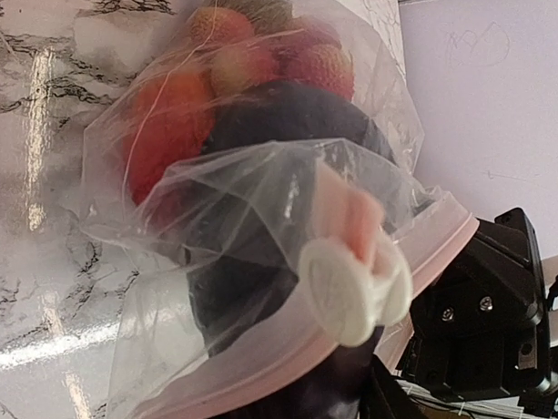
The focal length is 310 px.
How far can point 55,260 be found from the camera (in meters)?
0.143

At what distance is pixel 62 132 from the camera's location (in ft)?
0.467

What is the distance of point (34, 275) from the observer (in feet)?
0.434

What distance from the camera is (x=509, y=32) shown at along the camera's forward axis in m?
0.461

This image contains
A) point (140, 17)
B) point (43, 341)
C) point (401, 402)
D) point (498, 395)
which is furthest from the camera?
point (140, 17)

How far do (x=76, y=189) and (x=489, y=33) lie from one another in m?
0.772

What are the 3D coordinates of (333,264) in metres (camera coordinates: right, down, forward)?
(0.012, 0.012, 0.064)

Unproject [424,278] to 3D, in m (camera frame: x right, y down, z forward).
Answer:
(0.041, 0.019, 0.078)

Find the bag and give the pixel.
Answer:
(173,288)

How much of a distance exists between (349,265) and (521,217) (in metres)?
0.137

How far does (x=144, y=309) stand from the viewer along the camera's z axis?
18.8cm

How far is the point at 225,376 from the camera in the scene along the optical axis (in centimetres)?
6.5

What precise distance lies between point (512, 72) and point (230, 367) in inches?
28.72

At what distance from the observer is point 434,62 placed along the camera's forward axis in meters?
0.583

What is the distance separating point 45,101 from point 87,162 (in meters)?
0.045

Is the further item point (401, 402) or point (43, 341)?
point (43, 341)

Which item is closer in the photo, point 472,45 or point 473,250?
point 473,250

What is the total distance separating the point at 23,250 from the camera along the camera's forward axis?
0.420 ft
